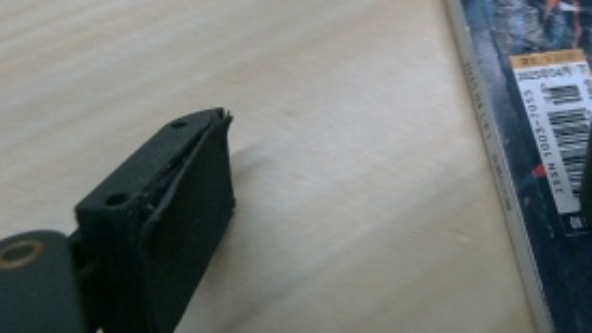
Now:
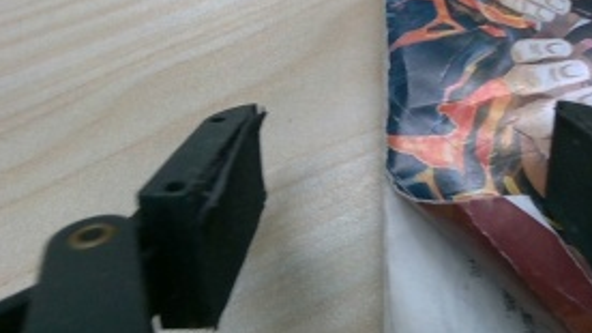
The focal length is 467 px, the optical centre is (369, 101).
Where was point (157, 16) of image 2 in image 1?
out of view
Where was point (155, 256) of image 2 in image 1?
on the gripper
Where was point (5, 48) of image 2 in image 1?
out of view
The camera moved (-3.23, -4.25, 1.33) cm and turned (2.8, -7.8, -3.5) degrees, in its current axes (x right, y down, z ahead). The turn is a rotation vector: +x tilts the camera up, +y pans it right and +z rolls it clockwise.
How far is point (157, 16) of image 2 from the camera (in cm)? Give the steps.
In image 1: out of view, so can't triangulate
Estimated depth ≈ 13.9 cm
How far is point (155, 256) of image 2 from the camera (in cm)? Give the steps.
In image 1: it moves with the camera, so can't triangulate
Estimated depth ≈ 6.3 cm
